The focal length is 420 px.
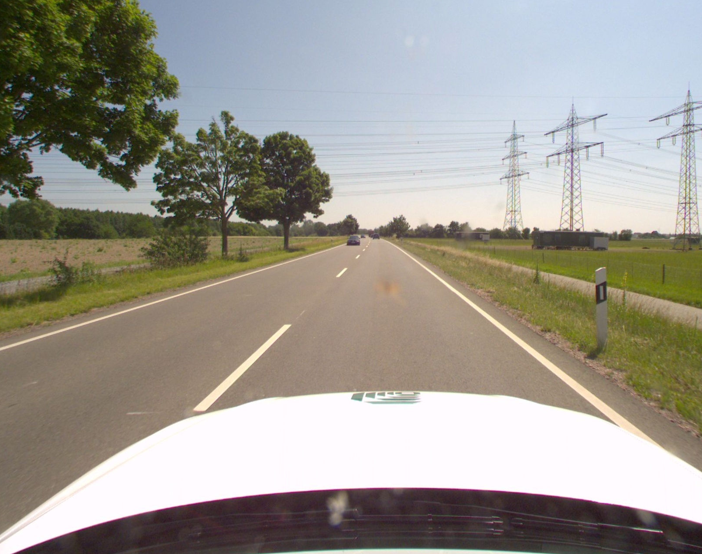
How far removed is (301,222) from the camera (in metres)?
44.2

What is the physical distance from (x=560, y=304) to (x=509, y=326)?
3.56 metres

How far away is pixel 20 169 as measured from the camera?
41.1 ft

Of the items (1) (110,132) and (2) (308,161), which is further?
(2) (308,161)

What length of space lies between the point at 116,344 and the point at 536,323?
6.50 meters

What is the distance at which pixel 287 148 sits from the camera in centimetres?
3909

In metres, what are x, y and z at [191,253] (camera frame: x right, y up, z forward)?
(-7.57, 1.22, 20.91)

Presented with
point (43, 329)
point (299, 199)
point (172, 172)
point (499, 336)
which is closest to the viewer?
point (499, 336)

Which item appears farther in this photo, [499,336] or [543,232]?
[543,232]

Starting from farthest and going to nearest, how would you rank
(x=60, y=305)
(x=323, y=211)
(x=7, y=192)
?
(x=323, y=211) > (x=7, y=192) > (x=60, y=305)

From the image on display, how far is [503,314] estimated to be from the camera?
7.79 meters

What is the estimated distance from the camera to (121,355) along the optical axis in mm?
5745

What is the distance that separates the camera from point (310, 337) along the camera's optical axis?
6.38 meters

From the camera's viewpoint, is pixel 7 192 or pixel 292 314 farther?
pixel 7 192

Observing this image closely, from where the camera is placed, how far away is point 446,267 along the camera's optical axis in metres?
18.4

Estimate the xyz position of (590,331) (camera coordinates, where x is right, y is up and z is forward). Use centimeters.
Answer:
(338, -75, 585)

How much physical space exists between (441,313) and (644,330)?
3.35m

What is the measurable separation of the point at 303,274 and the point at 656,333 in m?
11.9

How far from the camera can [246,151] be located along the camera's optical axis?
22857mm

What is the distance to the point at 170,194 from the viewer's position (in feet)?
72.4

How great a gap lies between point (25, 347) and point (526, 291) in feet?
35.0

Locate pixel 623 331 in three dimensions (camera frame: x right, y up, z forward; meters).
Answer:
(4.36, -0.85, 6.60)

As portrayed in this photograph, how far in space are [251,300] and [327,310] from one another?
2357 millimetres
